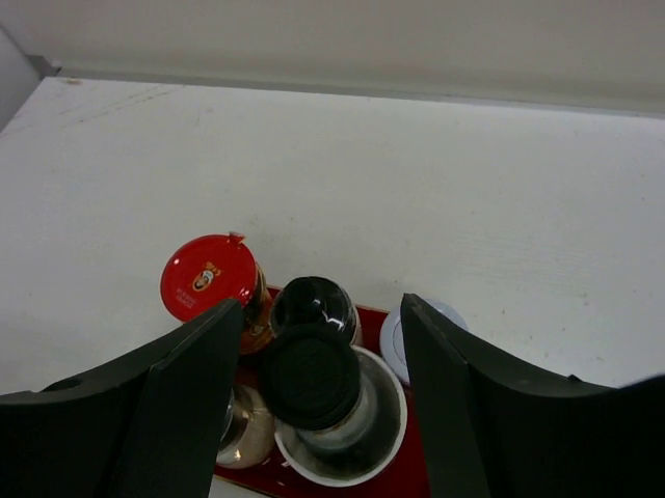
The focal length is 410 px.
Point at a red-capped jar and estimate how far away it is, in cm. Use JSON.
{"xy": [213, 269], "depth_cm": 27.3}
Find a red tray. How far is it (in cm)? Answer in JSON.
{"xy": [402, 479], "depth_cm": 32.1}
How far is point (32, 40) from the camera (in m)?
0.634
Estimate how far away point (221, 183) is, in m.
0.488
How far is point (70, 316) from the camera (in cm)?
42.5
